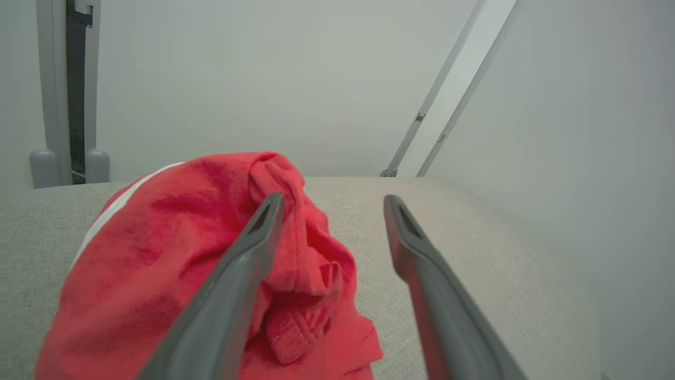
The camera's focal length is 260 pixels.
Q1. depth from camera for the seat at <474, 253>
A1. ~43.3 cm

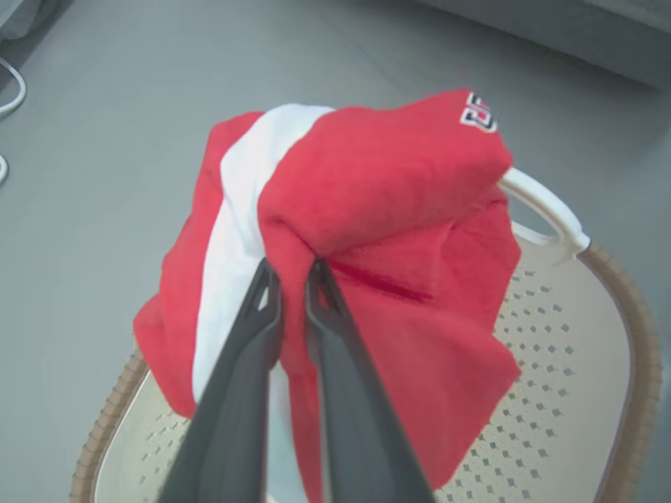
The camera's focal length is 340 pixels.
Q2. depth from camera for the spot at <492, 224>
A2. ~12.5 cm

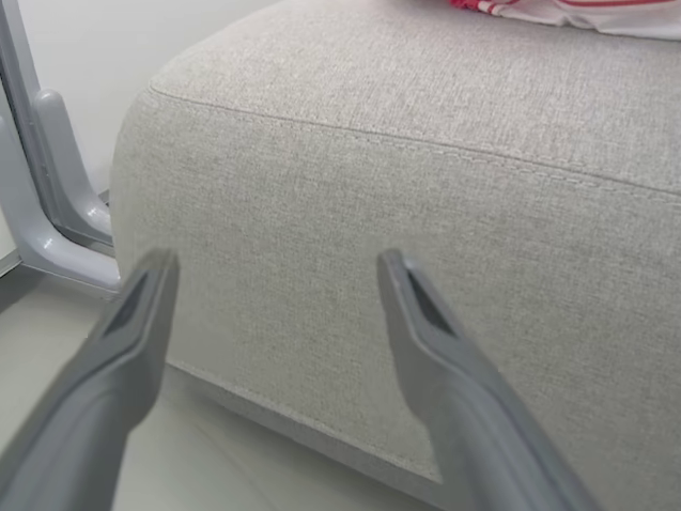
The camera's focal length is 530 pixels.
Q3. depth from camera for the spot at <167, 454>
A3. ~48.5 cm

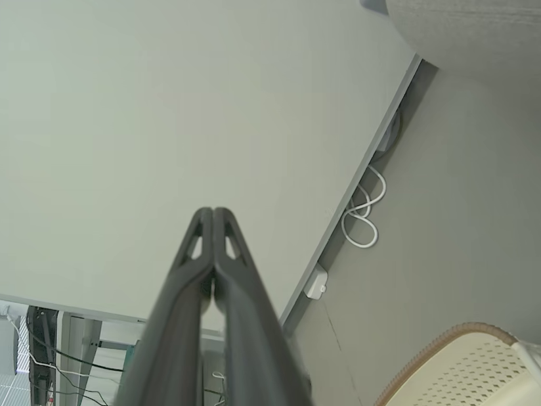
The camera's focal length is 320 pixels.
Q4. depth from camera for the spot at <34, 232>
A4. ~72.7 cm

